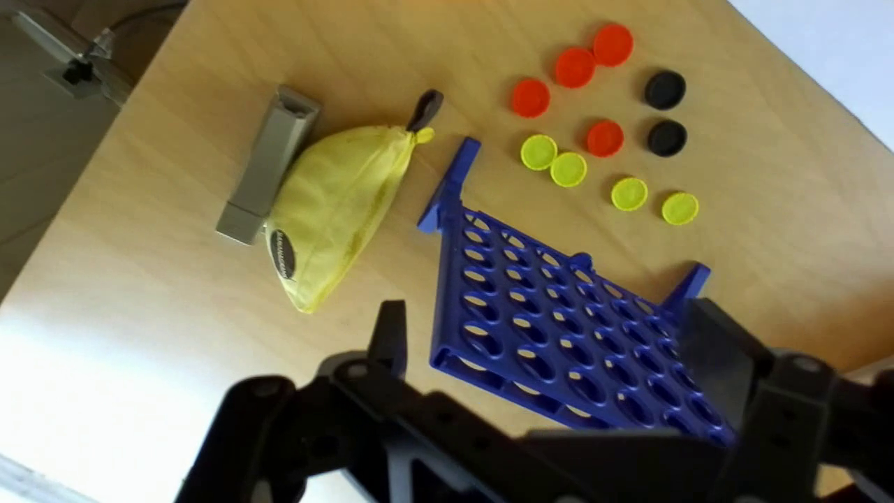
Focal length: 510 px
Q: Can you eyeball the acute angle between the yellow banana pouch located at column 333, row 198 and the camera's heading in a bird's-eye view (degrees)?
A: 28°
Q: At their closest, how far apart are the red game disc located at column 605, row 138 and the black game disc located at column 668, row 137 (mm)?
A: 22 millimeters
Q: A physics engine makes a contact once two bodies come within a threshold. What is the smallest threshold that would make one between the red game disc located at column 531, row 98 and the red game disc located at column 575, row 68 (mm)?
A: 11 millimeters
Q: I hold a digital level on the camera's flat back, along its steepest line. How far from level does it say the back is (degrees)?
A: 28°
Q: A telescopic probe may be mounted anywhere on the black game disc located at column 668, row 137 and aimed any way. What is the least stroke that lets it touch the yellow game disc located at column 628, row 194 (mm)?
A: 27 millimeters
